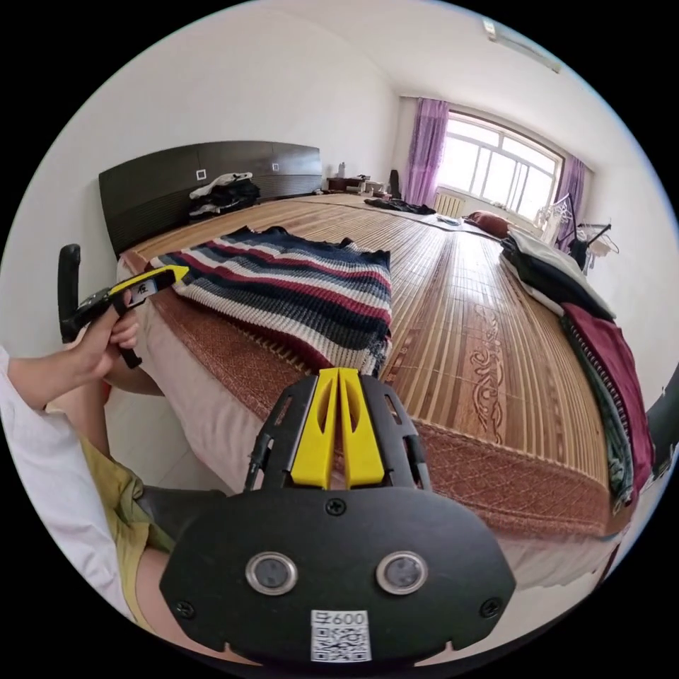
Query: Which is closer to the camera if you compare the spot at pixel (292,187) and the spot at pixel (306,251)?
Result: Between the spot at pixel (292,187) and the spot at pixel (306,251), the one that comes first in depth is the spot at pixel (306,251).
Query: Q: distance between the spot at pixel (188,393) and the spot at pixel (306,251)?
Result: The actual distance between the spot at pixel (188,393) and the spot at pixel (306,251) is close to 44.8 cm.
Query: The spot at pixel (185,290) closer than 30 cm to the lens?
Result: No.
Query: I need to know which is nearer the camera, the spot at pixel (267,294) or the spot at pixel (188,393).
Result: Comparing the spot at pixel (267,294) with the spot at pixel (188,393), the nearer to the camera is the spot at pixel (188,393).
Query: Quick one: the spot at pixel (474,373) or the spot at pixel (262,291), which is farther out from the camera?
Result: Comparing the spot at pixel (262,291) with the spot at pixel (474,373), the object at greater depth is the spot at pixel (262,291).
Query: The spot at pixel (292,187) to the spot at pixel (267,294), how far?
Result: The estimated distance from the spot at pixel (267,294) to the spot at pixel (292,187) is 267.0 cm.
